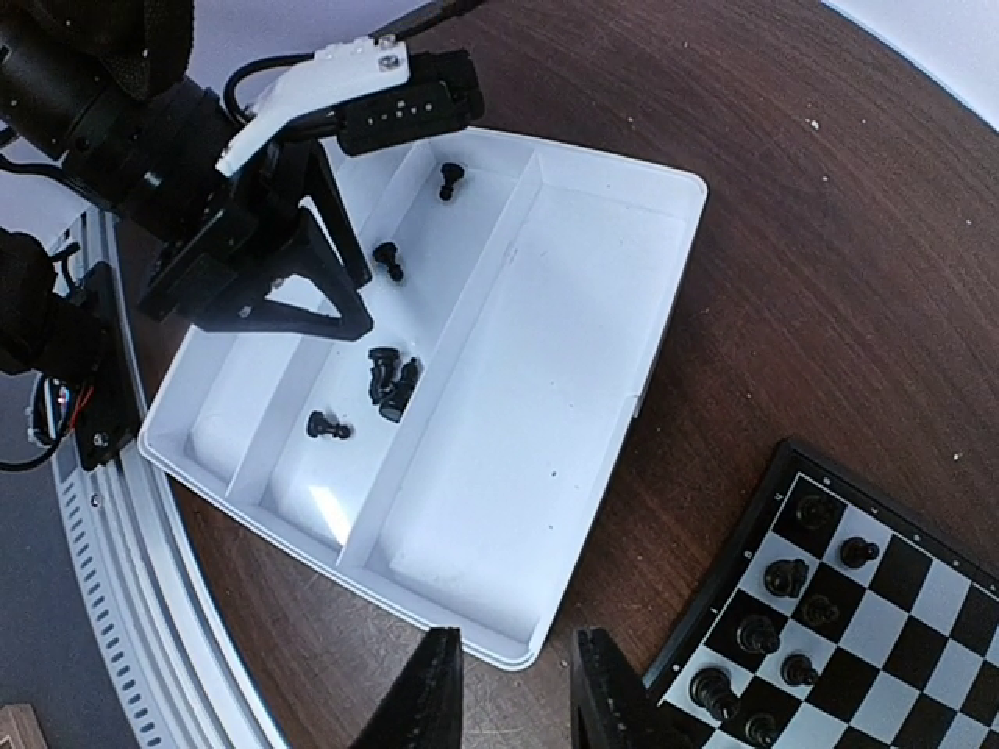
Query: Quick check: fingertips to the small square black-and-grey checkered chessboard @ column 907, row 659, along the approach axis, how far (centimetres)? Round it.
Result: 5 centimetres.
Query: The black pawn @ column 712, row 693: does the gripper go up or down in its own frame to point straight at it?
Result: It's down in the gripper's frame.
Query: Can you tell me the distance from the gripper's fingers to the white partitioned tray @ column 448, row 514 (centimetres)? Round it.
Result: 18 centimetres.
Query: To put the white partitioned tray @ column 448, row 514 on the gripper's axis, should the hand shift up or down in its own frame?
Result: It's down in the gripper's frame.
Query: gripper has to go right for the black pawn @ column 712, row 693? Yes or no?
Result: Yes.
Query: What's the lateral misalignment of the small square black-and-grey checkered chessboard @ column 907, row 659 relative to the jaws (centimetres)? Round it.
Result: Around 20 centimetres right.
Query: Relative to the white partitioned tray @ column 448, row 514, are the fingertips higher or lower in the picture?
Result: The fingertips are lower in the picture.
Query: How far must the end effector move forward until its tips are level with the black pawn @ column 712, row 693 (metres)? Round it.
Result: The black pawn @ column 712, row 693 is 0.06 metres ahead.
